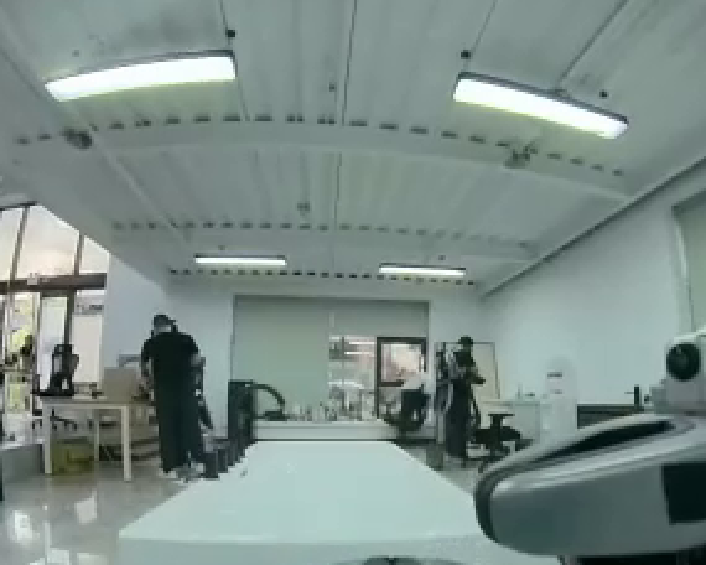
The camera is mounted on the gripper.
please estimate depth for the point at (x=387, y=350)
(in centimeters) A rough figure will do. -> roughly 504 centimeters
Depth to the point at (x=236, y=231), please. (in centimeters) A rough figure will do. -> roughly 468 centimeters
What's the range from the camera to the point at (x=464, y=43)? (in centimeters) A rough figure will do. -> roughly 212 centimeters
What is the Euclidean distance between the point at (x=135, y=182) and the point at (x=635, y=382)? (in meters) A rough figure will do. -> roughly 5.13 meters
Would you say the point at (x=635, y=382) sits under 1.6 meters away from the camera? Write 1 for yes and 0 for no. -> 0
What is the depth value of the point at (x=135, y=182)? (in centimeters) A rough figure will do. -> roughly 348 centimeters
